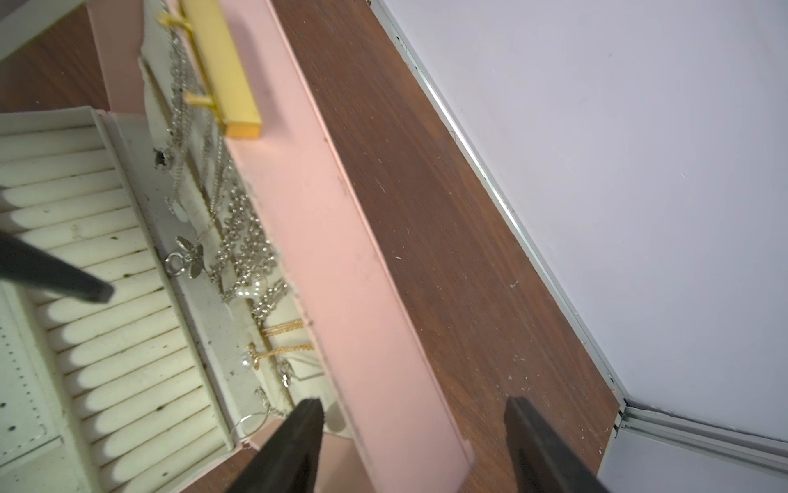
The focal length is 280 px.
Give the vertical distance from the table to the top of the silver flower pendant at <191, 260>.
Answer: It reaches 72 millimetres.
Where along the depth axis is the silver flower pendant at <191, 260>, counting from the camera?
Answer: Its depth is about 202 millimetres.
